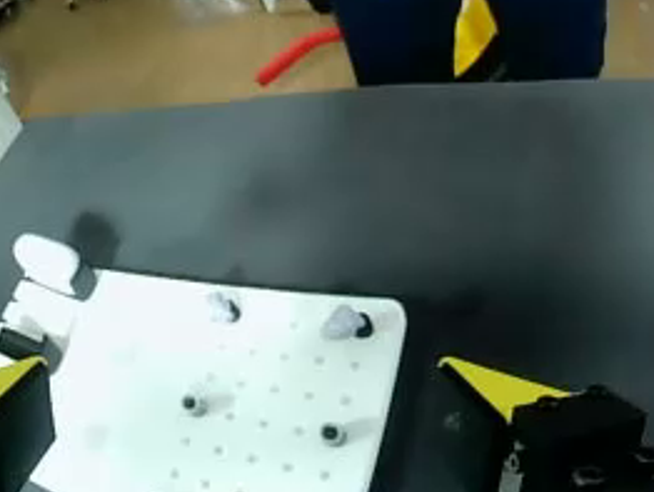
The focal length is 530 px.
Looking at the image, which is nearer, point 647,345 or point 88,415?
point 647,345

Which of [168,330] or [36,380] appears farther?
[168,330]

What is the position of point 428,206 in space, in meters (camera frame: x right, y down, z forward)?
(0.064, -0.024, 0.328)

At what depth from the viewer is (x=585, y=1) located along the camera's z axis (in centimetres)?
53.3

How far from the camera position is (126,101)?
1934mm

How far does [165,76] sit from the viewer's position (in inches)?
76.69

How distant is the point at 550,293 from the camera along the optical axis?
0.272 meters

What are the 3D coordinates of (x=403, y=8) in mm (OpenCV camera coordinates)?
(97, -278, 581)

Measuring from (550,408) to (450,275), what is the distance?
22.0cm

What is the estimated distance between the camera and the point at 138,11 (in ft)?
7.934

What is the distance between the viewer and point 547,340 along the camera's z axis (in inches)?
10.15

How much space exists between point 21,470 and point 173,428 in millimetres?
206

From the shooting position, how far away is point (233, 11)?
205.3 centimetres

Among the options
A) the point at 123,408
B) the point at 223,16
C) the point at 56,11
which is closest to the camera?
the point at 123,408

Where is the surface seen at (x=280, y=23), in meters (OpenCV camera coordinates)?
(-0.168, -0.863, 1.929)

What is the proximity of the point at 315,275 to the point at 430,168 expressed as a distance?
0.104 m

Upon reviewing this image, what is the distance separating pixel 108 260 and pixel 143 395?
12.9 centimetres

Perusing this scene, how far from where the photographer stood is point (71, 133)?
499mm

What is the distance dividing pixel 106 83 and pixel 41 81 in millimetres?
557

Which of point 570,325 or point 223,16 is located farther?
point 223,16

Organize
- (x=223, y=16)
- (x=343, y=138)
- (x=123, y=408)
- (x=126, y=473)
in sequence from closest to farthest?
(x=126, y=473)
(x=123, y=408)
(x=343, y=138)
(x=223, y=16)

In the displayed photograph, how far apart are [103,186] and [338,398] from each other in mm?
291

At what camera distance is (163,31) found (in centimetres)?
219.3
